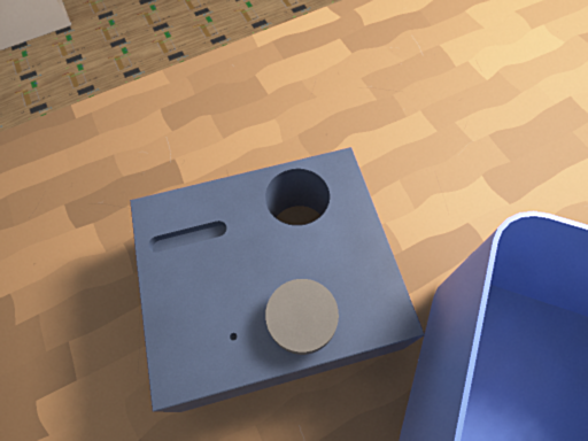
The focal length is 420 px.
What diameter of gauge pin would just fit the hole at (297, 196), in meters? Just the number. 0.040
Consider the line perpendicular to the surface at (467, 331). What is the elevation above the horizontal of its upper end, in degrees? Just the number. 0
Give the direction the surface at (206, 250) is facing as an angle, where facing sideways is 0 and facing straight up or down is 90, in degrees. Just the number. 90
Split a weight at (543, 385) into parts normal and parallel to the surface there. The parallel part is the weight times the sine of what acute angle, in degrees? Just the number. 0
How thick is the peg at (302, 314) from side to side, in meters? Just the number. 0.038
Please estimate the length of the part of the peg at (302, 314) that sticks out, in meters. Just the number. 0.011
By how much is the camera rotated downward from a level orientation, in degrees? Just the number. 65
